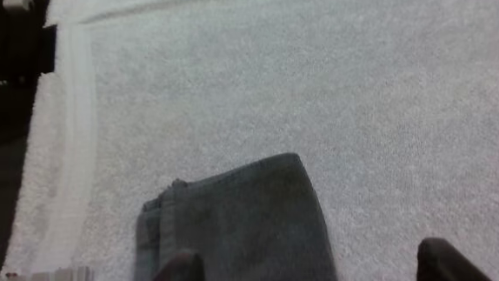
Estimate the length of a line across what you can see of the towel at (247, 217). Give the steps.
True span ≈ 14.3 cm
Edges: (138, 217), (323, 217)
Apparent span = 323 − 138 = 185 px
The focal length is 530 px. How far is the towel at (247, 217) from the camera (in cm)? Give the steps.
Distance from the camera = focal length × true span ÷ apparent span = 530 × 14.3 ÷ 185 = 41.0 cm
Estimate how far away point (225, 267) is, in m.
0.381
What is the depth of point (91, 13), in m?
0.512
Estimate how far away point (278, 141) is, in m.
0.447
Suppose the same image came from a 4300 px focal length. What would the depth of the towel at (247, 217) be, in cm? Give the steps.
Distance from the camera = focal length × true span ÷ apparent span = 4300 × 14.3 ÷ 185 = 332.4 cm
